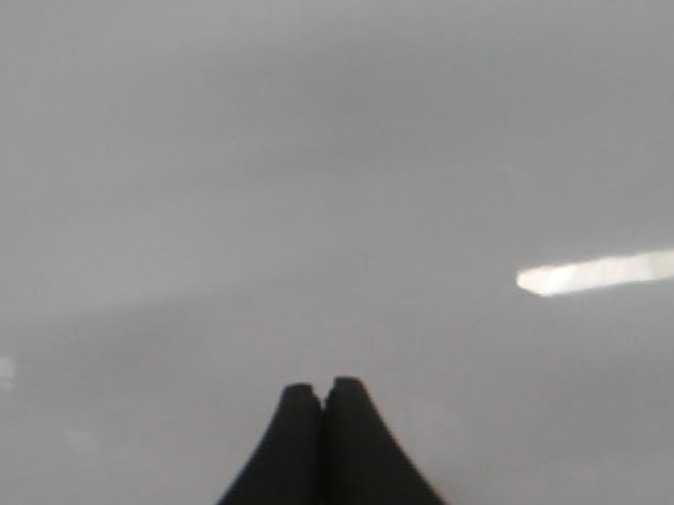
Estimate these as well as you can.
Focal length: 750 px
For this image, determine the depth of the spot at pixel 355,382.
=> About 11.5 cm
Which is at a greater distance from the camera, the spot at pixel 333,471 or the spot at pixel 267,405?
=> The spot at pixel 267,405
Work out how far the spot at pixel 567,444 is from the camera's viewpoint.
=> About 23.9 cm
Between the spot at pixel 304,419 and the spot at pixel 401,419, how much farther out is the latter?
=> About 14.1 cm
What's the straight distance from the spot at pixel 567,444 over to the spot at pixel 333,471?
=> About 16.6 cm
